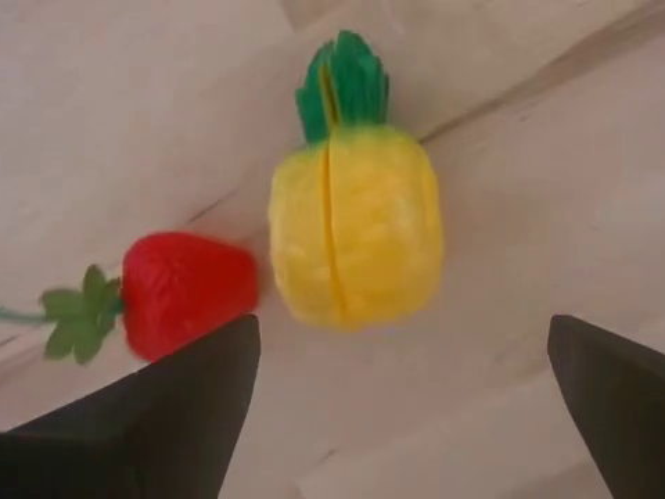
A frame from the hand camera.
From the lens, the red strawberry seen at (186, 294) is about 132 mm away.
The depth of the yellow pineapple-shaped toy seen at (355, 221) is 107 mm.
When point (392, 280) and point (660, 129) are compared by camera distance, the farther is point (660, 129).
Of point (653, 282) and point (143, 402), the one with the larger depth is point (653, 282).
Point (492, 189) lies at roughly 143 mm from the camera.
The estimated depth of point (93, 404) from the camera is 65 mm.
